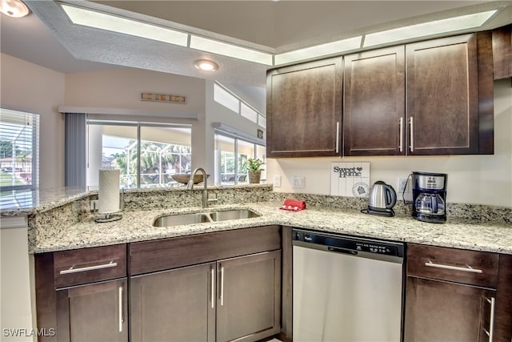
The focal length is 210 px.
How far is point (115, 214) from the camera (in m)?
1.48
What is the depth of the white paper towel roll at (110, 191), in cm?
141.4
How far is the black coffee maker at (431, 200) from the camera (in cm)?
149.1
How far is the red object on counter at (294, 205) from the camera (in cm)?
184.7
